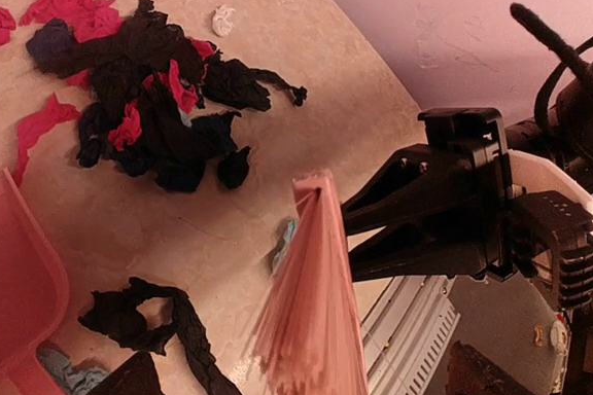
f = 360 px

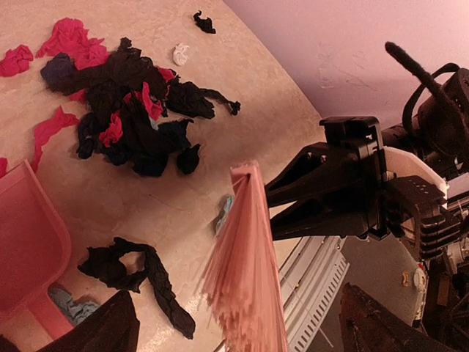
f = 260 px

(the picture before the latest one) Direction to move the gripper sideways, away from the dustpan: right.
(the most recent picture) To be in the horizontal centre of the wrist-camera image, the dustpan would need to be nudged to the right.
